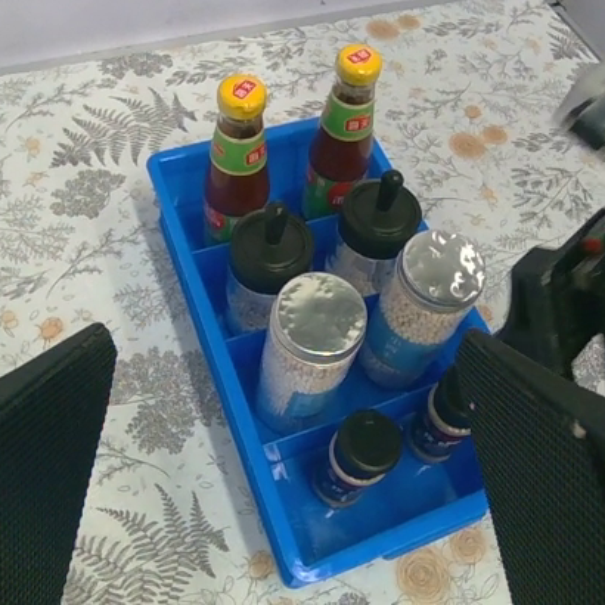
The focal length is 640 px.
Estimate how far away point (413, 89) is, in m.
0.734
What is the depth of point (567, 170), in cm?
68.8
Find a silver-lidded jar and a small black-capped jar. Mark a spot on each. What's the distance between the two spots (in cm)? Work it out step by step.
Silver-lidded jar: pixel (430, 294), depth ≈ 40.0 cm
Small black-capped jar: pixel (365, 449), depth ≈ 38.7 cm
Gap in the image plane ≈ 10.3 cm
Depth gap = 40.0 − 38.7 = 1.3 cm
Total distance = √(gap in the image plane² + depth gap²) = √(10.3² + 1.3²) = 10.4 cm
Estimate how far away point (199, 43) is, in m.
0.739
